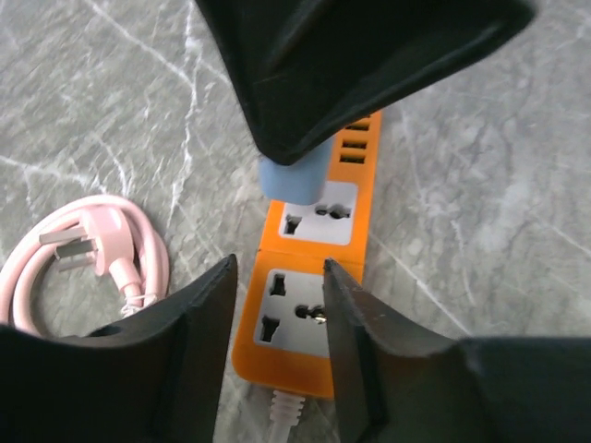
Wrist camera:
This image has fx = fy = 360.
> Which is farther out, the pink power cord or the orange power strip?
The pink power cord
